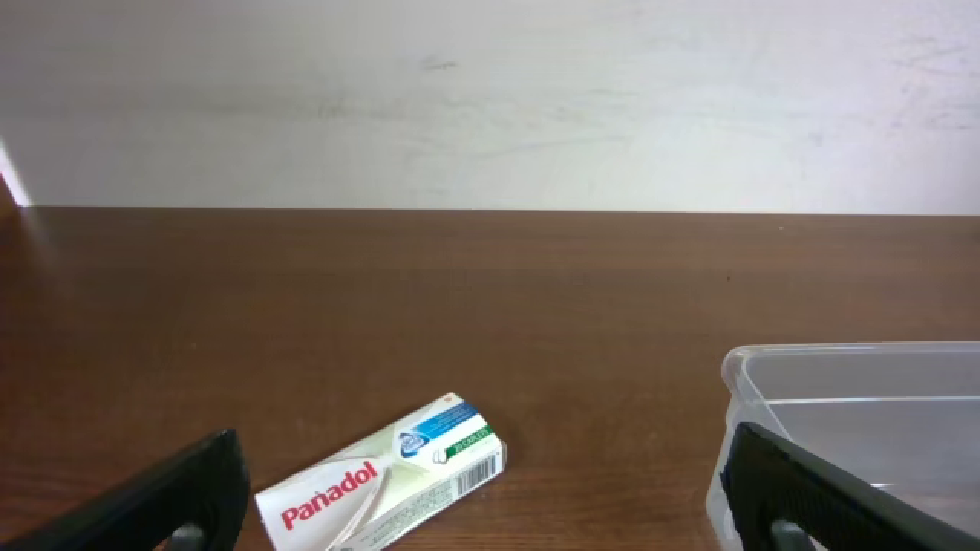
### What is the current distance between the fingertips and the white Panadol box located at 380,475? Roughly is fine. Spell it out.
Seven inches.

